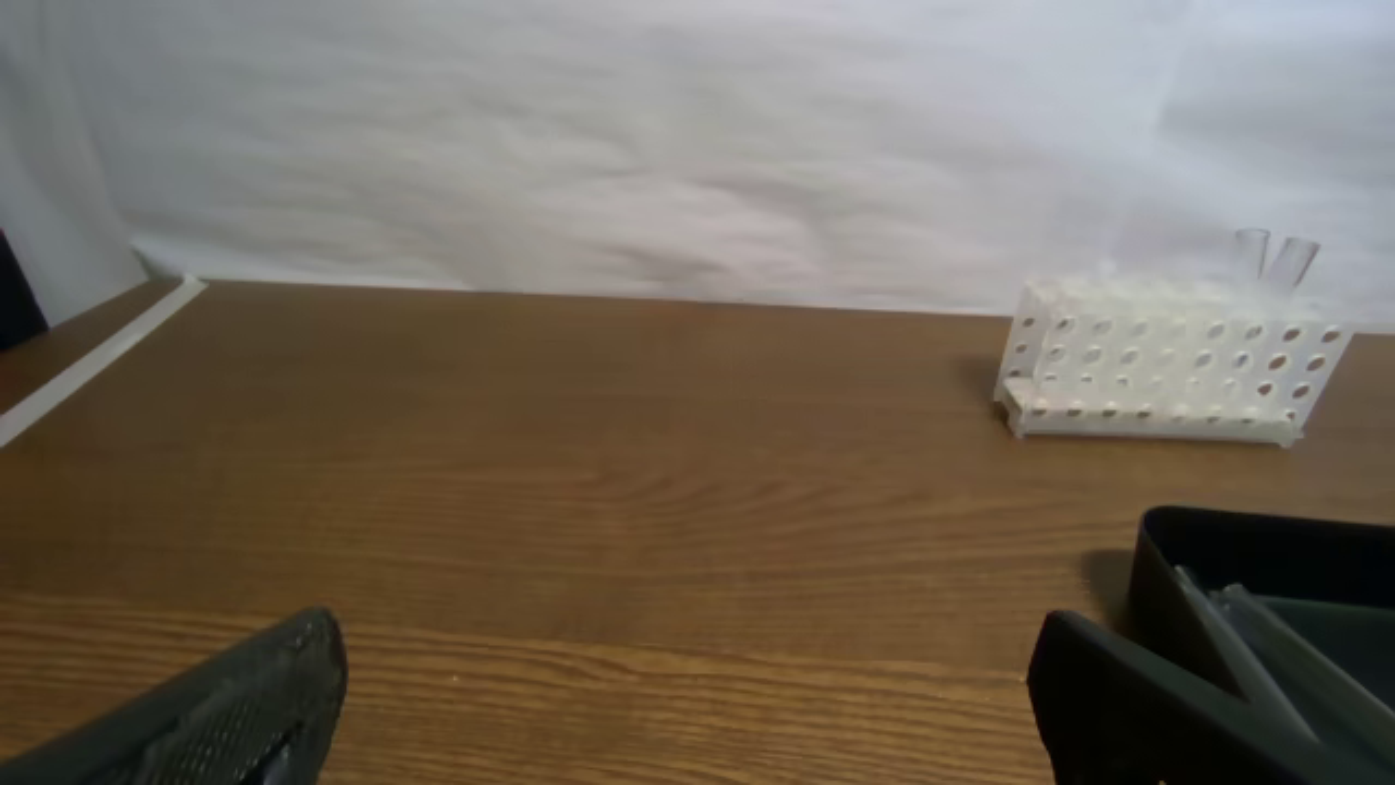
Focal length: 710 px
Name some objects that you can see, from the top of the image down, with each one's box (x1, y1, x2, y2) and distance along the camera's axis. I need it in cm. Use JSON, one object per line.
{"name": "clear test tube", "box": [1232, 229, 1271, 286], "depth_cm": 57.2}
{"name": "clear test tube", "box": [1262, 238, 1321, 297], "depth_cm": 57.3}
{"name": "white test tube rack", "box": [994, 279, 1351, 447], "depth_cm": 43.1}

